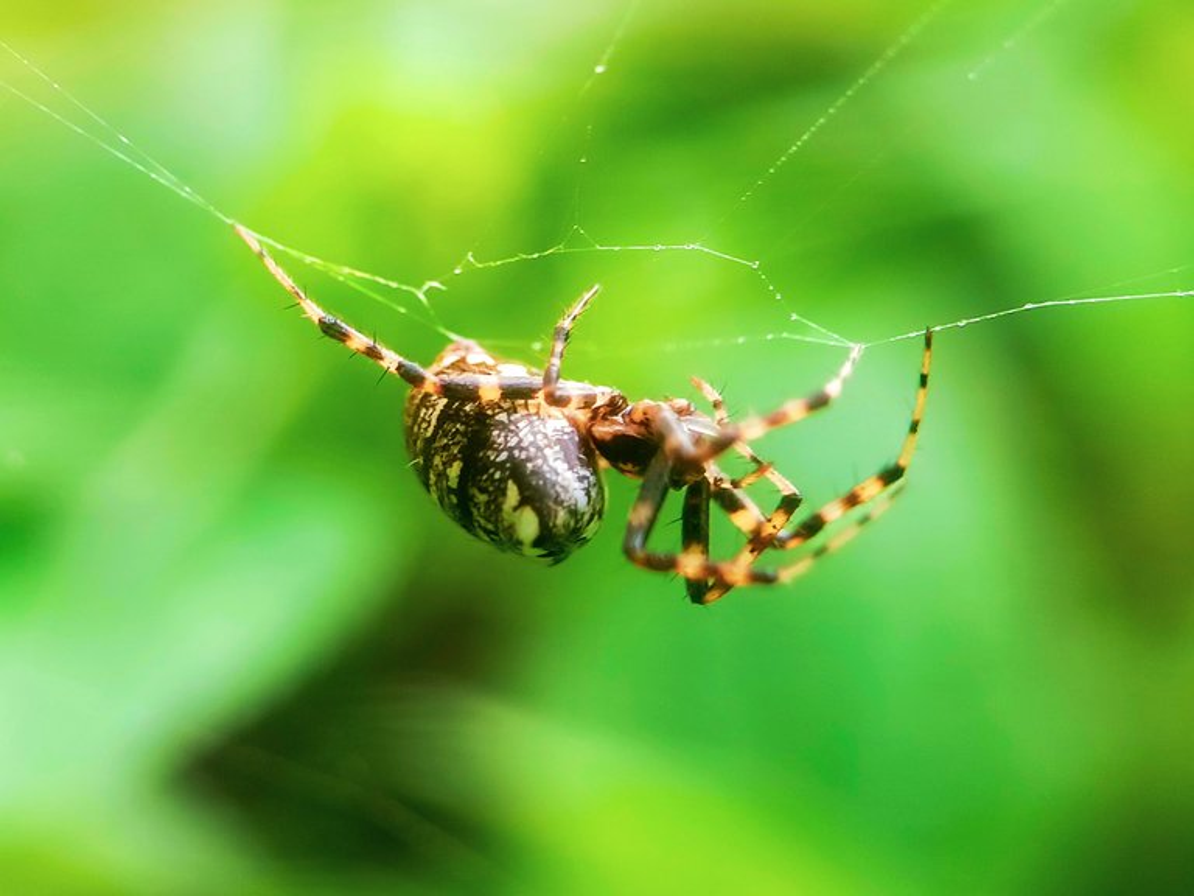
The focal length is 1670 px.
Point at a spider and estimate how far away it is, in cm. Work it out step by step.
Location: (582, 431)
Edge pixels: (237, 231), (871, 520)
Size in pixels = sqrt((871 - 237)**2 + (520 - 231)**2) = 697 px
True size ~ 2.5 cm
Distance = focal length * true size / size in pixels = 1670 * 2.5 / 697 = 6.0 cm
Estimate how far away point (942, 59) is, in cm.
6.8
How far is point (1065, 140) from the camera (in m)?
0.07
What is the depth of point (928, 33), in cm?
6.8
